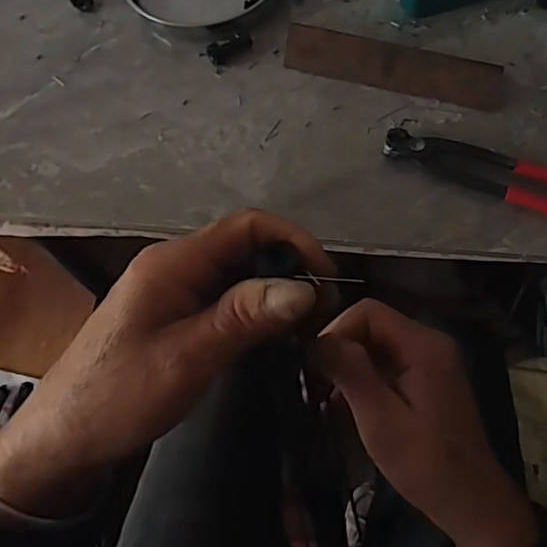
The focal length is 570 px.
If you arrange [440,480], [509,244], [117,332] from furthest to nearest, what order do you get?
[509,244] → [440,480] → [117,332]

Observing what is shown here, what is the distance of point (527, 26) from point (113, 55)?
37.3 cm

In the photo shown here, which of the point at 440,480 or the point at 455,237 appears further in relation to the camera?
the point at 455,237

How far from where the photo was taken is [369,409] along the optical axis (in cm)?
28.2

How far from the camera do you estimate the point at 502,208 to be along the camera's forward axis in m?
0.40

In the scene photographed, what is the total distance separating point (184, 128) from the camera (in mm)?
466

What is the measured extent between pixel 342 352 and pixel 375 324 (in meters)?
0.02

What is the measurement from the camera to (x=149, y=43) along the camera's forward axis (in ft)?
1.67

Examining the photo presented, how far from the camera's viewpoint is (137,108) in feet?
1.57

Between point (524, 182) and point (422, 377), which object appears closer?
point (422, 377)

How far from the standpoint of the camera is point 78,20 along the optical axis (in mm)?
524

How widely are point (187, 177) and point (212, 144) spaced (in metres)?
0.03

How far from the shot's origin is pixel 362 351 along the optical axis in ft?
0.92

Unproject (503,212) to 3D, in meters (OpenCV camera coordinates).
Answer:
(0.174, -0.046, 0.403)

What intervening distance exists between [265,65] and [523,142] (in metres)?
0.23

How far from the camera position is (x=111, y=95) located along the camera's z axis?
487mm

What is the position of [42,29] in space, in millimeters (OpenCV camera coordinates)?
(-200, -217, 520)

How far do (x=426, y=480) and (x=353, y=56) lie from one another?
1.093ft

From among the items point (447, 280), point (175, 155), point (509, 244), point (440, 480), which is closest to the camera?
point (440, 480)

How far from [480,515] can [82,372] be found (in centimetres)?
18.8

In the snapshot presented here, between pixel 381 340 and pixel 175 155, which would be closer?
pixel 381 340

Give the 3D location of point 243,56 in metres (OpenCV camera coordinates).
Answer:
(-0.025, -0.189, 0.484)

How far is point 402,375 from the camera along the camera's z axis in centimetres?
27.9
